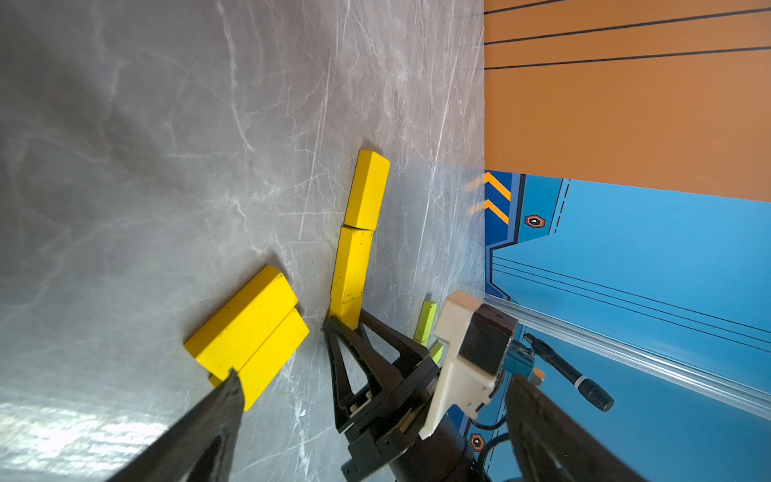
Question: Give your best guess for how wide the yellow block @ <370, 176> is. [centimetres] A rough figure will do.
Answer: 3

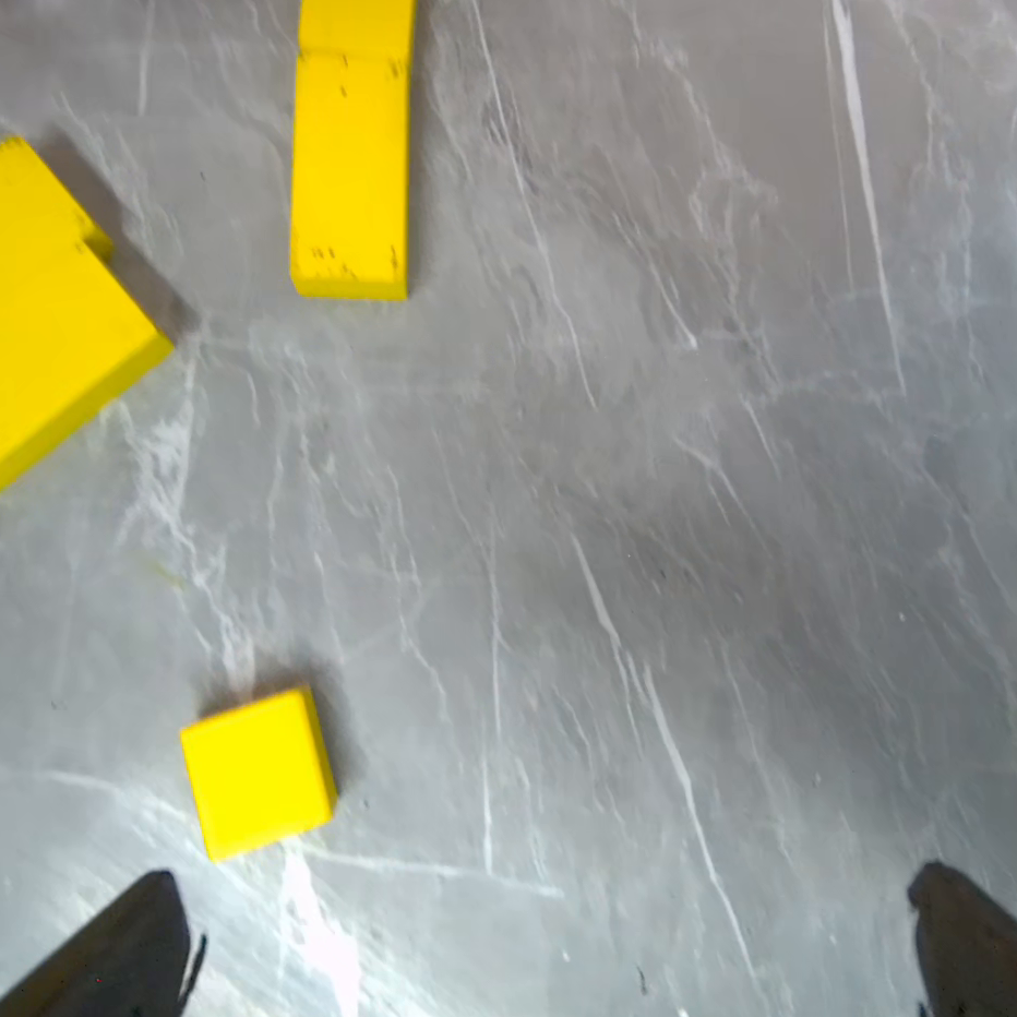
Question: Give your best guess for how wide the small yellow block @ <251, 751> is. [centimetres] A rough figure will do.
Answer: 3

